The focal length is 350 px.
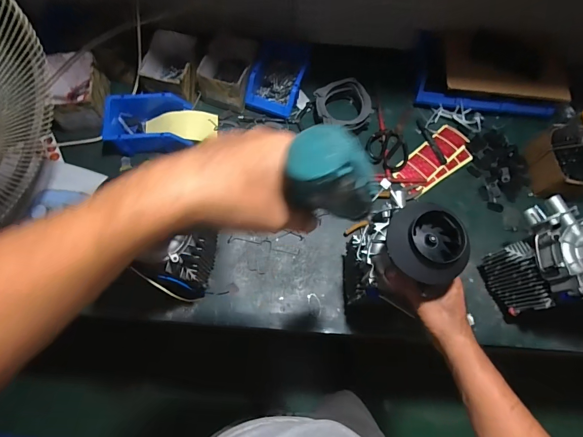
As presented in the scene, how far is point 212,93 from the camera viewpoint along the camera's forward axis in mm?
817

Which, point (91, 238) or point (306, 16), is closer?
point (91, 238)

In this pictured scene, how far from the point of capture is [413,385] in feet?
4.246

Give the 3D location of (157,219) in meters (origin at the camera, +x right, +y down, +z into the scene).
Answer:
(-0.080, 0.001, 0.206)

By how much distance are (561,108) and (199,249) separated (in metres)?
0.947

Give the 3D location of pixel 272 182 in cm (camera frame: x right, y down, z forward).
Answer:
(-1.4, -2.6, 24.9)

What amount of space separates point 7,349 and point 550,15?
4.539 ft

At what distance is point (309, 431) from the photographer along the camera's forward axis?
35.6 centimetres

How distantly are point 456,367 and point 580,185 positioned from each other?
0.591 meters

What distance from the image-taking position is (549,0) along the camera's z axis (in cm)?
101.2

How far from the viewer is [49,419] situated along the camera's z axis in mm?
1104

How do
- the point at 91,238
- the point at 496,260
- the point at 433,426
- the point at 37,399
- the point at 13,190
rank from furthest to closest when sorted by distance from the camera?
the point at 433,426, the point at 37,399, the point at 496,260, the point at 13,190, the point at 91,238

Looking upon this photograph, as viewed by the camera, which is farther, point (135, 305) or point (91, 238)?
point (135, 305)

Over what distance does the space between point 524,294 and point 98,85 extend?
973 mm

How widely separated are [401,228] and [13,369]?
38.9 cm

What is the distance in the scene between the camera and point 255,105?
0.834 m

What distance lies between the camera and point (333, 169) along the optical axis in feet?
0.744

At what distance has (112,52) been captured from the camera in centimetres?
78.1

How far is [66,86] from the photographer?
82.7cm

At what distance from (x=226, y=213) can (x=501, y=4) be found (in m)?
1.279

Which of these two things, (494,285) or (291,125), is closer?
(494,285)

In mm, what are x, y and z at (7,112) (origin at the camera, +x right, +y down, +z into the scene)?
(-373, -140, 456)

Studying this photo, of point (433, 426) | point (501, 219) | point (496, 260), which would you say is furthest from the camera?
point (433, 426)
